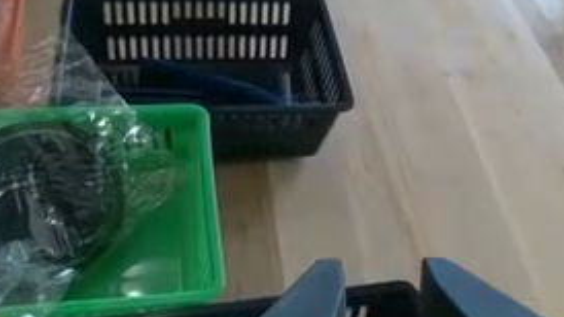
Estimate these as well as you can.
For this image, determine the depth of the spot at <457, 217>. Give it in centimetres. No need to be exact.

38 cm

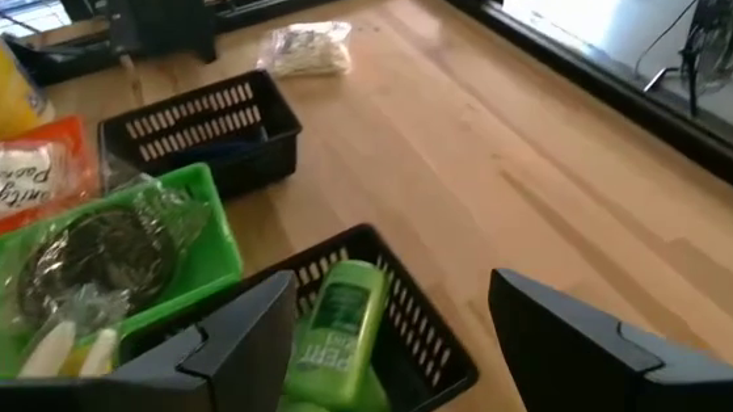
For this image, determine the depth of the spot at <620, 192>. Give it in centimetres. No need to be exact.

33 cm

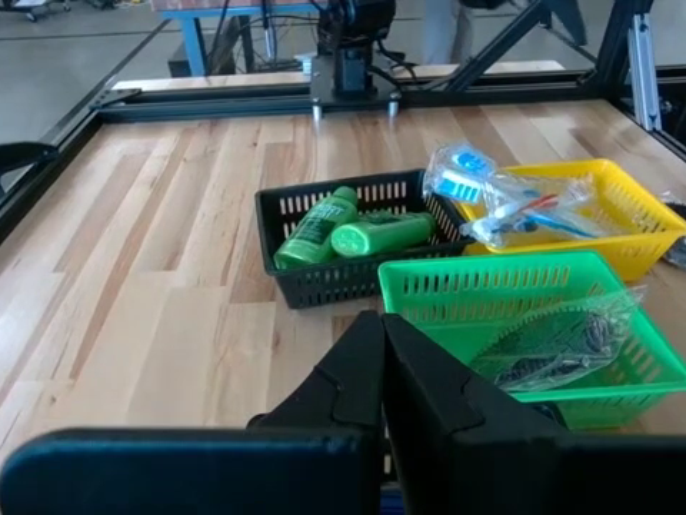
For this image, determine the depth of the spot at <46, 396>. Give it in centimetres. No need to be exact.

31 cm

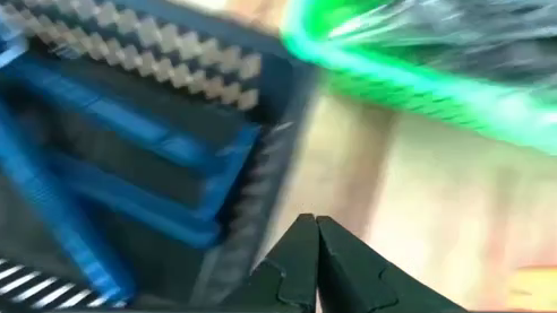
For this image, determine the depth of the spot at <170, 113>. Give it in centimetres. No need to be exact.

15 cm

